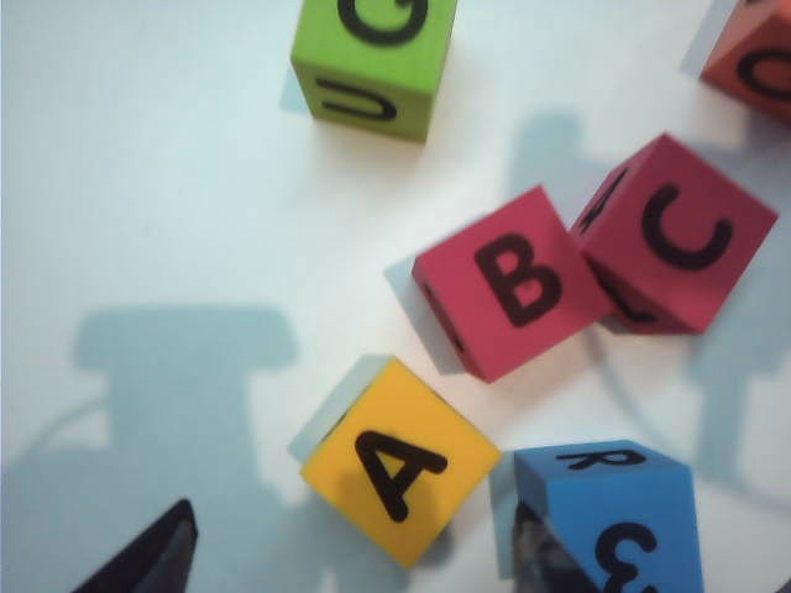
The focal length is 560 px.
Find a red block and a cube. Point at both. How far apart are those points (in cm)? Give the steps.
Red block: pixel (509, 287), depth ≈ 19.3 cm
Cube: pixel (366, 56), depth ≈ 19.5 cm
Gap across the image ≈ 9.4 cm
Depth gap = 19.5 - 19.3 = 0.2 cm
Total distance = √(gap across the image² + depth gap²) = √(9.4² + 0.2²) = 9.4 cm
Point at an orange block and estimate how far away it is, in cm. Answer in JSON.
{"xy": [748, 62], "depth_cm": 22.6}
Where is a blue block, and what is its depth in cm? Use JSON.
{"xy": [613, 499], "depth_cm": 18.9}
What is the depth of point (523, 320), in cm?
19.2
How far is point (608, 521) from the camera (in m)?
0.188
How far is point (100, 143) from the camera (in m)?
0.241
